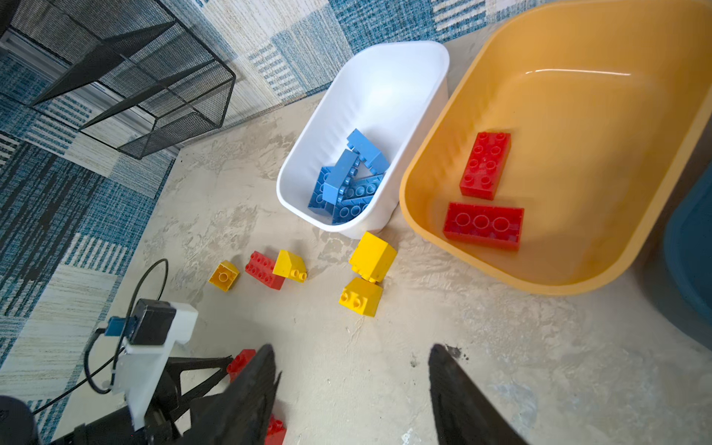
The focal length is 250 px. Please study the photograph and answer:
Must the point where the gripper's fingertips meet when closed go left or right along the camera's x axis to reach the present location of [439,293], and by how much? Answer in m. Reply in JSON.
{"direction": "right", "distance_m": 0.089}

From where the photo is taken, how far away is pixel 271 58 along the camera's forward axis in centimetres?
48.0

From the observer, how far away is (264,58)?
0.483m

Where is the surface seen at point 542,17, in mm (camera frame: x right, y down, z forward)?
(185, -183, 242)

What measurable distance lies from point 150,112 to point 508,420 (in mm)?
866

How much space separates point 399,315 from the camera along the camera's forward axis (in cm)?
26.1

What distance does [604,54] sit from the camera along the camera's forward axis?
23.5 cm

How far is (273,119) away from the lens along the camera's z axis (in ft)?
1.757

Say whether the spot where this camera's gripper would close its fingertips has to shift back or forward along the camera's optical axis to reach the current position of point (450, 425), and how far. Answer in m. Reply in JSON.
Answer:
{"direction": "back", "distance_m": 0.018}

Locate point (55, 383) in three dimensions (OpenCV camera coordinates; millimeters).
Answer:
(-651, 336, 547)

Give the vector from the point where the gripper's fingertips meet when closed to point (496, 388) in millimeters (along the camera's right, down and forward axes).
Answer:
(119, 78, 109)

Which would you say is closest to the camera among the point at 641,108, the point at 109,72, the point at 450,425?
the point at 450,425

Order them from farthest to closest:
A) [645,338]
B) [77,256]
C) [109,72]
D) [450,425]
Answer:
[77,256]
[109,72]
[645,338]
[450,425]

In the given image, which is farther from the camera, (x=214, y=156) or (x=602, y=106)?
(x=214, y=156)

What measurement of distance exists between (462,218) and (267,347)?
21.2 cm

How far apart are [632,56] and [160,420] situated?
51.1 centimetres

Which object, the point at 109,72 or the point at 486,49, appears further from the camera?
the point at 109,72

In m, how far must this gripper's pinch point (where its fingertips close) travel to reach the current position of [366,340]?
0.187

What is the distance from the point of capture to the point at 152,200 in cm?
72.7

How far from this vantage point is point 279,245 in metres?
0.384

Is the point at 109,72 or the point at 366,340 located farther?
the point at 109,72

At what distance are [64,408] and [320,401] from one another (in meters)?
0.695

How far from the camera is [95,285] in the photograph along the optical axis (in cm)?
61.1

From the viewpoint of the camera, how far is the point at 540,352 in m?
0.199

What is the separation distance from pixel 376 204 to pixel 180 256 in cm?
46.3

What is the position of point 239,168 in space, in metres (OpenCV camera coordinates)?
(-0.237, -0.102, 0.529)

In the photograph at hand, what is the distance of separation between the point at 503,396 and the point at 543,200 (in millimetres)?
164
